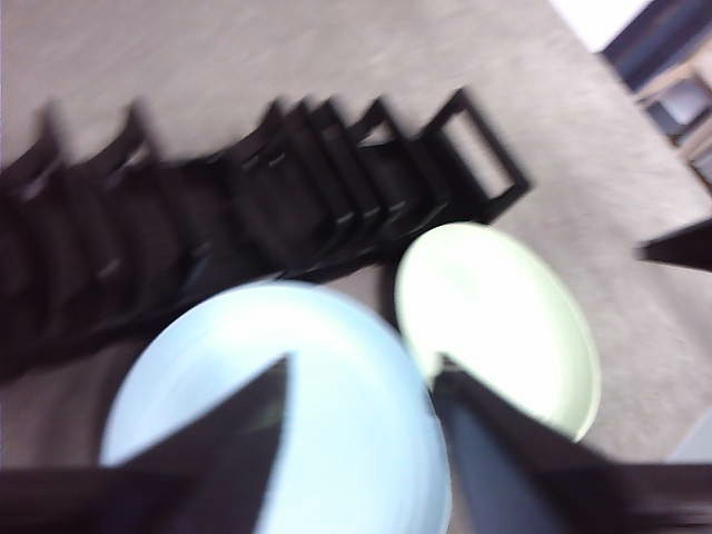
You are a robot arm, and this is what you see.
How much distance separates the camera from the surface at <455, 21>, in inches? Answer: Looks like 28.3 inches.
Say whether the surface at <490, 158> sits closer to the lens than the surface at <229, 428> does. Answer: No.
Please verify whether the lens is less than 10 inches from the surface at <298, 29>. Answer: No.
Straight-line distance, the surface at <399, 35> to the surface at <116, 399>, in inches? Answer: Around 21.1 inches, point to point.
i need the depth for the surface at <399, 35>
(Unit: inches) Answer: I'd say 24.9 inches.
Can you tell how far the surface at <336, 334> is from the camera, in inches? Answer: Its depth is about 14.0 inches.
